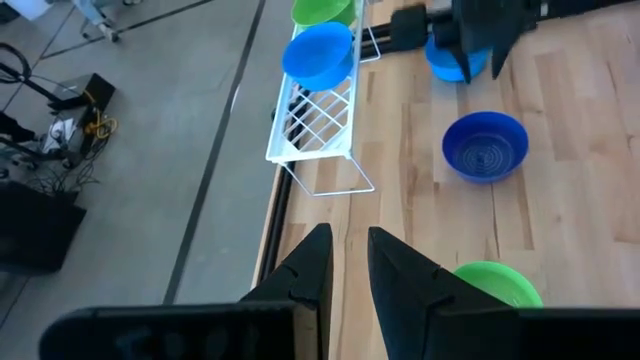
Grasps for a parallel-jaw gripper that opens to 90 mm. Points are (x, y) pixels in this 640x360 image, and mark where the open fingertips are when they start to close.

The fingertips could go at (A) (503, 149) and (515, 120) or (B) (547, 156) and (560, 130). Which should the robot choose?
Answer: A

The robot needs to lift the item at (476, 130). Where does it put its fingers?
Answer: [[442, 130], [483, 137]]

